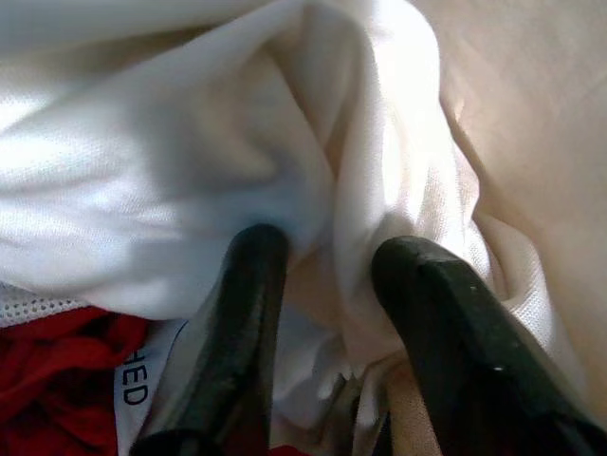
camera depth of the spot at (158, 171):
0.090 m
Distance (the spot at (569, 107), the spot at (196, 337)):
0.123 m
the spot at (122, 235) depth from viewpoint:
0.102 m
